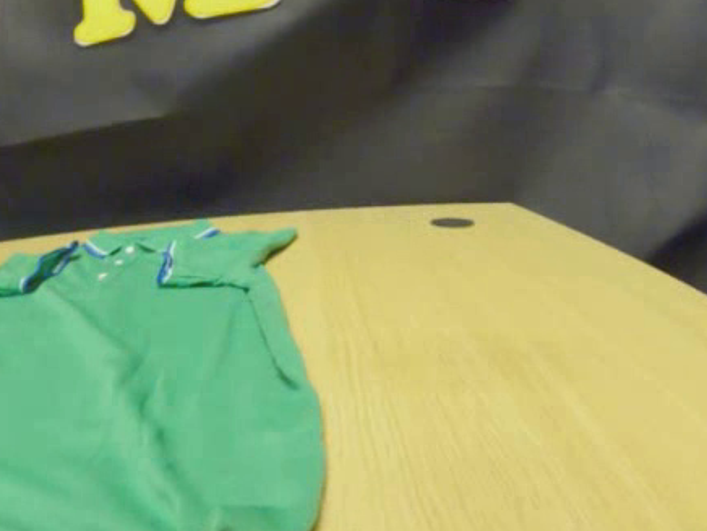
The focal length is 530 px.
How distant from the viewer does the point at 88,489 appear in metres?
0.174

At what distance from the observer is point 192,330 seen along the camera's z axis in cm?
33.4

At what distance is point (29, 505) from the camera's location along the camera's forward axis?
0.519 ft

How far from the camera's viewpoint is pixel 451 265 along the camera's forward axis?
0.468 metres

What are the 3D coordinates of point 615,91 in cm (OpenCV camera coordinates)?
(41.3, -30.6, 67.3)

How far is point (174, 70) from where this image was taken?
71.2 centimetres

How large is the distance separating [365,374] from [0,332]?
0.939ft

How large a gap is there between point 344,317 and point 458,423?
14.4 cm

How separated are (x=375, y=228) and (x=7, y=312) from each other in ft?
1.363

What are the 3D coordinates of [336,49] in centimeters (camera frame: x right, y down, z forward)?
(-0.8, -36.6, 71.4)

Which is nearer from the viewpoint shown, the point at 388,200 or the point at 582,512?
the point at 582,512

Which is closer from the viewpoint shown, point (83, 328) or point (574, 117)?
point (83, 328)

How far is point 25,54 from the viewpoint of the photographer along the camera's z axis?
2.217 feet

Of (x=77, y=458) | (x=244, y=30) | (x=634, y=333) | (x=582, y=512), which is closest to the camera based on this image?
(x=582, y=512)

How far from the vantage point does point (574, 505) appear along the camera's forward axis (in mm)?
170

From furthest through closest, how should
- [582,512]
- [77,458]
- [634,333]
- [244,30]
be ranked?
[244,30], [634,333], [77,458], [582,512]

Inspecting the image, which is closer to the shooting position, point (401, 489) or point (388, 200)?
point (401, 489)

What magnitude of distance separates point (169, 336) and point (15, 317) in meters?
0.160

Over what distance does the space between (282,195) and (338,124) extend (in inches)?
5.98

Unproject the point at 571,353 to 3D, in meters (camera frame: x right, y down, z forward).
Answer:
(0.137, 0.055, 0.294)

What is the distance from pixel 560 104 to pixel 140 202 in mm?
684

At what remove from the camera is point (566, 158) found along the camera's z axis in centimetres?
73.4

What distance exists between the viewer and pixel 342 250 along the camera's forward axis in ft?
1.717
